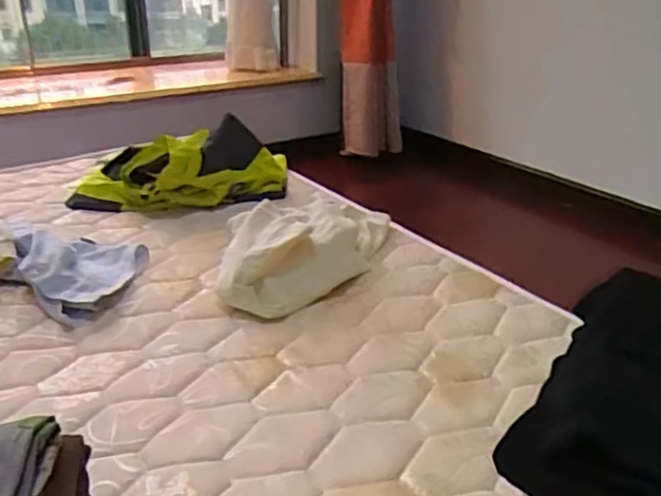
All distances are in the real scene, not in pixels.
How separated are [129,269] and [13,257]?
0.18 metres

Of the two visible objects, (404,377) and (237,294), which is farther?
(237,294)

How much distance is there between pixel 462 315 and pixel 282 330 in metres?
0.28

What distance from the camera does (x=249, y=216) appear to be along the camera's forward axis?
1.18 metres

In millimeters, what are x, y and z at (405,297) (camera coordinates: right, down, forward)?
(120, 80, 1037)

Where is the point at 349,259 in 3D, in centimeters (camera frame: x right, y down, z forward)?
(3.1, 2.0, 108.3)

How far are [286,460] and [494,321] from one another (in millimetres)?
402

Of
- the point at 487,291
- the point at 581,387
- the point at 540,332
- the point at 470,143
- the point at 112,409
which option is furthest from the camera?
the point at 470,143

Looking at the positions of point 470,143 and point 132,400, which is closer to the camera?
point 132,400

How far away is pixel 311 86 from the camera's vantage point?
8.950 ft

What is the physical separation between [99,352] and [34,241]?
0.26 metres

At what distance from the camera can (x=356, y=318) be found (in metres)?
0.99

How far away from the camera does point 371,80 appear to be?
107.02 inches

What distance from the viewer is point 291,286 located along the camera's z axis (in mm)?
1019

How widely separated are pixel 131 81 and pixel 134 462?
1.94 m

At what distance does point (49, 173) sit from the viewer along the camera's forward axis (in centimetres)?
146.2

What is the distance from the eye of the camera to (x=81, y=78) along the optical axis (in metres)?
2.34

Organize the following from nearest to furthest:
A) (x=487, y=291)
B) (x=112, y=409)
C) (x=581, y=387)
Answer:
(x=581, y=387)
(x=112, y=409)
(x=487, y=291)

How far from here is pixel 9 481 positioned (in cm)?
56.7

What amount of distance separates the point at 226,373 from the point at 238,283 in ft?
0.54

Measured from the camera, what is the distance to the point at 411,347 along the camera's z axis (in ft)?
3.01

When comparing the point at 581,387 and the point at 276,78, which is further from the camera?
the point at 276,78

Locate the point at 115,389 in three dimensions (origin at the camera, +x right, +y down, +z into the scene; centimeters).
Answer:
(-28.1, 18.5, 84.9)
